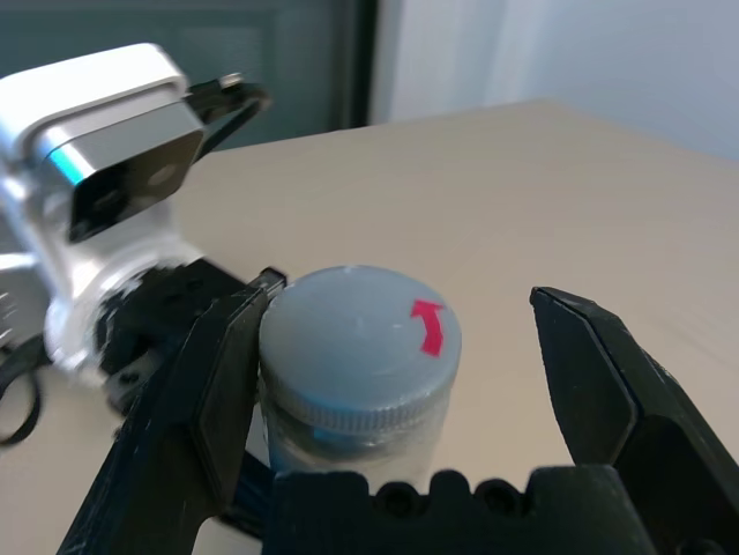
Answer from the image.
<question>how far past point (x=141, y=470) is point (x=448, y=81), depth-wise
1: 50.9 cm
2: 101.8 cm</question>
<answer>2</answer>
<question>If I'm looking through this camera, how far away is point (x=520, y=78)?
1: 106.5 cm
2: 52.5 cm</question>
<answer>1</answer>
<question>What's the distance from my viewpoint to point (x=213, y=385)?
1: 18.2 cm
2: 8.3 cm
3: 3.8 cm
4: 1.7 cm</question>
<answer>2</answer>
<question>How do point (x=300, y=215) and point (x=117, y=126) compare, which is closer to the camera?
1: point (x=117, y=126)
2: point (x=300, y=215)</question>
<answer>1</answer>
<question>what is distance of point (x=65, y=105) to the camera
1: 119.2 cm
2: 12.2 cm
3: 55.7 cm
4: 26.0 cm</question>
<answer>2</answer>
